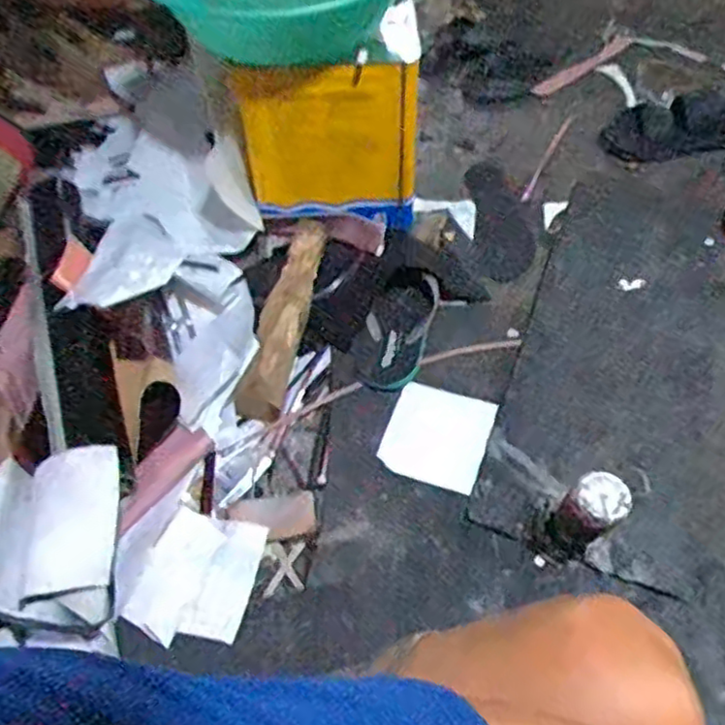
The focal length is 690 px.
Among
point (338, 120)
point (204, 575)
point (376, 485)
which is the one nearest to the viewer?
point (204, 575)

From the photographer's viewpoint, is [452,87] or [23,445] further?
[452,87]

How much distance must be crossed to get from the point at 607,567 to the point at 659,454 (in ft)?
0.532

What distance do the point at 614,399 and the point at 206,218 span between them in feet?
1.974

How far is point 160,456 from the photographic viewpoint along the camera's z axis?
2.661 ft

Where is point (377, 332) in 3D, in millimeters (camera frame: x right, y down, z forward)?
(20, -39, 921)

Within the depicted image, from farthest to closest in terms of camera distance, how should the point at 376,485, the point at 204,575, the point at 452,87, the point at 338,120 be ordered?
the point at 452,87 → the point at 338,120 → the point at 376,485 → the point at 204,575

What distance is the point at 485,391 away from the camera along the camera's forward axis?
897 mm

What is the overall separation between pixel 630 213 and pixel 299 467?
2.122ft

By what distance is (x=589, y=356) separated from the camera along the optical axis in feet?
3.032

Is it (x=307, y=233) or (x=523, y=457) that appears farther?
(x=307, y=233)

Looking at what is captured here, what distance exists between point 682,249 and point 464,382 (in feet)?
1.318

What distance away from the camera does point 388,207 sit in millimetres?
1003

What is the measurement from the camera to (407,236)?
38.98 inches

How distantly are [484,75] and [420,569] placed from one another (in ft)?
2.842

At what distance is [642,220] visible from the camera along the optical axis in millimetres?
1056

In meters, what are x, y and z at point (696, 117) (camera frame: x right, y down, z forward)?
(0.545, -0.399, 1.129)

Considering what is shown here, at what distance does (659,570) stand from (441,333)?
37.6 cm

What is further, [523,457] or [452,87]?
[452,87]

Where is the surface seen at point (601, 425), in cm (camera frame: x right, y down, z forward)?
(29.4, 7.8, 85.1)

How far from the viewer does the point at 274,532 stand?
787 millimetres

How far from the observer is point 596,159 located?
1143 mm

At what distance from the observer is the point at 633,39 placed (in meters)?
1.296
